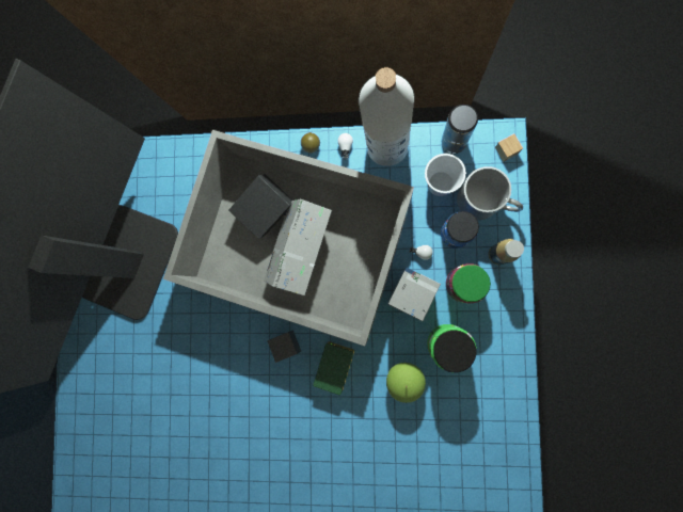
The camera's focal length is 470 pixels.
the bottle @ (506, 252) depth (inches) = 32
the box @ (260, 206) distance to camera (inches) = 36
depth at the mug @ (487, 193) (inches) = 37
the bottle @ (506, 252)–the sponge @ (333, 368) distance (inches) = 15
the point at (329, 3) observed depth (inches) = 42
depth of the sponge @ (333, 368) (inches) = 36
